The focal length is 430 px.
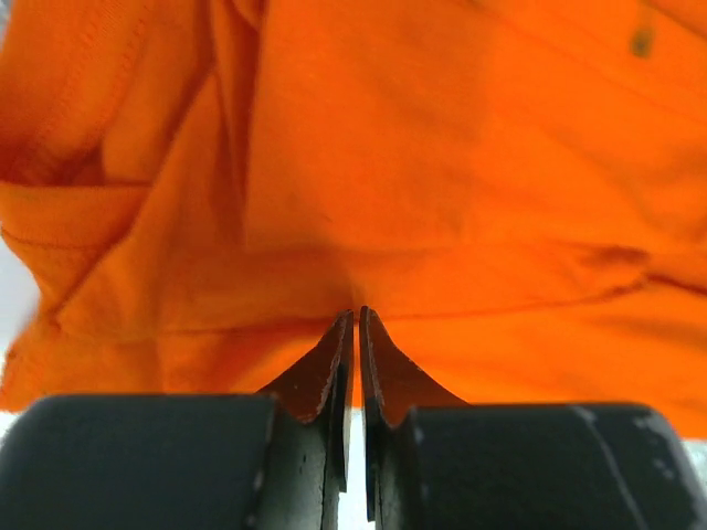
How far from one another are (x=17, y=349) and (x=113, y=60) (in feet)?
0.312

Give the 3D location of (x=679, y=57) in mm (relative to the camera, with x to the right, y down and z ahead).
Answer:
(102, -67, 137)

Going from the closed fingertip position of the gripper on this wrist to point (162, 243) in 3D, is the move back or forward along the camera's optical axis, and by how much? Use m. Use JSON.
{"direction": "back", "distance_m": 0.022}

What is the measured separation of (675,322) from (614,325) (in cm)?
3.4

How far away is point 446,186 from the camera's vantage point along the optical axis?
0.142m

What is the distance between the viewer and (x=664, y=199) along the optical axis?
16.4cm

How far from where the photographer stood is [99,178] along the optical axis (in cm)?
11.9

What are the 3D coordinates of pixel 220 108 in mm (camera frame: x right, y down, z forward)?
(-39, -44, 121)

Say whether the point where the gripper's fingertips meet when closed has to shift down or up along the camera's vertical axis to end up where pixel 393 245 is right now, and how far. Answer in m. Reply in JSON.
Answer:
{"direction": "up", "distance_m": 0.026}

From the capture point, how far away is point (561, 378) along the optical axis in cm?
20.6

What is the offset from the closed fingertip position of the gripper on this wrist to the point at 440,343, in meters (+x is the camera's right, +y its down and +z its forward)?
(0.034, 0.013, 0.027)

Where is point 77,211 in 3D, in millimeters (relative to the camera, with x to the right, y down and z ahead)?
(-79, -16, 120)

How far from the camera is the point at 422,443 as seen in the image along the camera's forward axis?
0.037m

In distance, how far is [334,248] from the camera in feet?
0.469

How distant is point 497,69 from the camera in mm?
130

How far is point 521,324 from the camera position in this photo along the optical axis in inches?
7.26

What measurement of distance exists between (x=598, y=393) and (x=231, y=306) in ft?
0.609

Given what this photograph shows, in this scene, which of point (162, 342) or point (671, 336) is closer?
point (162, 342)

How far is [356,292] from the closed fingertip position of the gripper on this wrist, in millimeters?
10

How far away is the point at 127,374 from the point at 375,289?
91 mm

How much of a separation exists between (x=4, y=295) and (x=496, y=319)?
173 mm

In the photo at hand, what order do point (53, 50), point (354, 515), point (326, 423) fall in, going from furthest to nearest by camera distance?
point (354, 515) > point (53, 50) > point (326, 423)

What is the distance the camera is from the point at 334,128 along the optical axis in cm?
12.6

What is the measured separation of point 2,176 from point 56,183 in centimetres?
1.2

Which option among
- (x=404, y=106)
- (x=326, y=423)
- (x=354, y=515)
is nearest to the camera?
(x=326, y=423)

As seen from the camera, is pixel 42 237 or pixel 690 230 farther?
pixel 690 230
